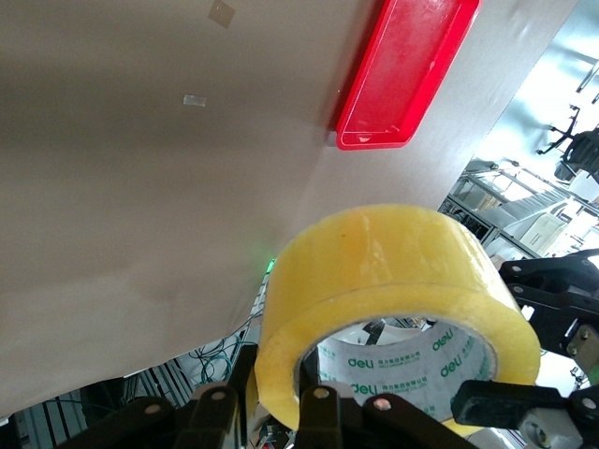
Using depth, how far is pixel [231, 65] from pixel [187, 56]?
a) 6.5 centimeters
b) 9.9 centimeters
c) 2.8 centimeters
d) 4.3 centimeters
a

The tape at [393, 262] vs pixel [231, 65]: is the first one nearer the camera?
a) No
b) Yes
b

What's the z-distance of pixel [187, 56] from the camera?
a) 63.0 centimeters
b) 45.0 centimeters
b

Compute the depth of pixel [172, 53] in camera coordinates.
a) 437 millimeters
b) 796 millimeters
a

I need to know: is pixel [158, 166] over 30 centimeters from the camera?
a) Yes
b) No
a

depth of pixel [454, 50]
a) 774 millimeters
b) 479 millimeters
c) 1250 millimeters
a

